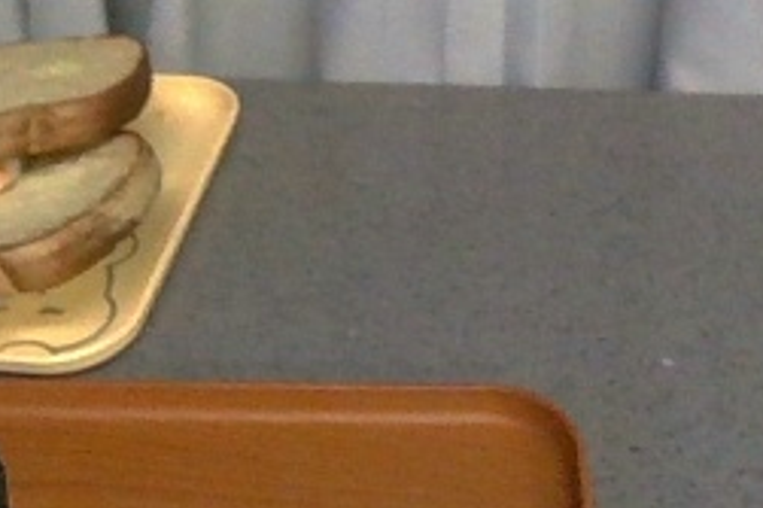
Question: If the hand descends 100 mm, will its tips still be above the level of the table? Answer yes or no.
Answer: Yes

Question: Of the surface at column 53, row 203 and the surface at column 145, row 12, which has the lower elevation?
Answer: The surface at column 145, row 12

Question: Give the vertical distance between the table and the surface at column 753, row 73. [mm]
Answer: 17 mm

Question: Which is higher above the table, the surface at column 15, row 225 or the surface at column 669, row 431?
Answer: The surface at column 15, row 225

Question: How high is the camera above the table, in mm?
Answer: 317 mm

